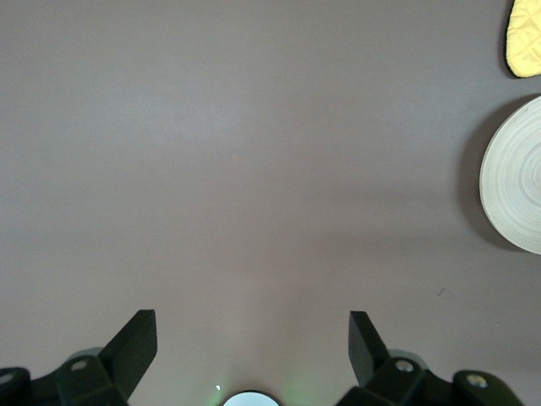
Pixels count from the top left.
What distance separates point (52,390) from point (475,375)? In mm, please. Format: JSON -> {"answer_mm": 129}
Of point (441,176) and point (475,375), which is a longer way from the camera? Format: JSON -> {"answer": "point (441,176)"}
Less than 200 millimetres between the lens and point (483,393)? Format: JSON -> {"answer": true}
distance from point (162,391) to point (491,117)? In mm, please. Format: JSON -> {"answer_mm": 876}
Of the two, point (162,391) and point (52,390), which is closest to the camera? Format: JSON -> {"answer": "point (52,390)"}
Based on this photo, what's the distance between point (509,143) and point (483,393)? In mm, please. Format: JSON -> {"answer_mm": 630}
